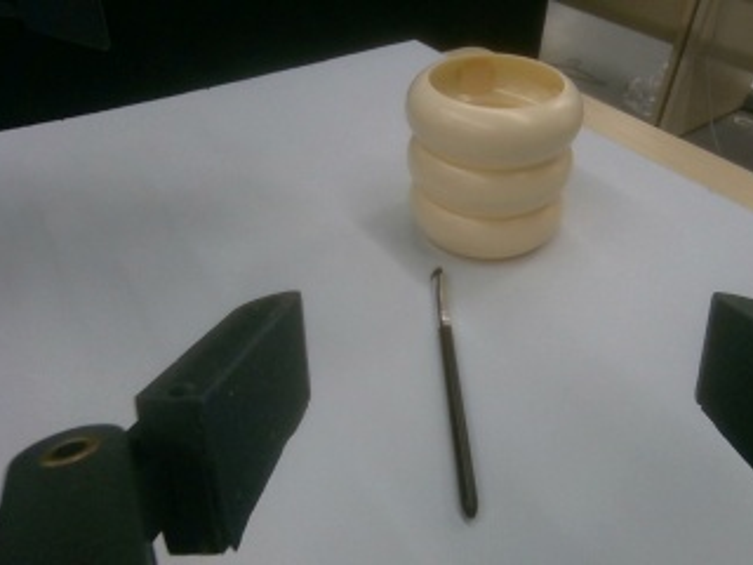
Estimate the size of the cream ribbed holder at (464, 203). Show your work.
Real size ≈ 13.0 cm
Edge pixels: (494, 55), (494, 257)
Size in pixels = 257 - 55 = 202 px
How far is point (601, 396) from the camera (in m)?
0.26
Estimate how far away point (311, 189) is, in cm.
37.9
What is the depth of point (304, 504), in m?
0.21
